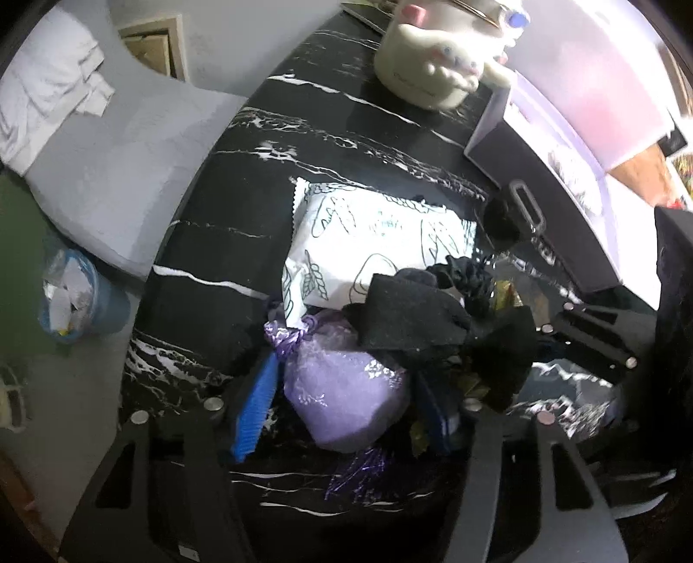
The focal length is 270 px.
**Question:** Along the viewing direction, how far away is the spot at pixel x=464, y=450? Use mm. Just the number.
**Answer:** 61

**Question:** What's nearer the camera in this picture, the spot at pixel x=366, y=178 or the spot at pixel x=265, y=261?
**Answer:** spot at pixel x=265, y=261

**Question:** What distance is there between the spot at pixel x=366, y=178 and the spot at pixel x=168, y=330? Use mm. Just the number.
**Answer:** 175

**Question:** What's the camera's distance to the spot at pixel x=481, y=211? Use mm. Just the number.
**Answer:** 222

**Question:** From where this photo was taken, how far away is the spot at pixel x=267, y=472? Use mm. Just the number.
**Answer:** 132

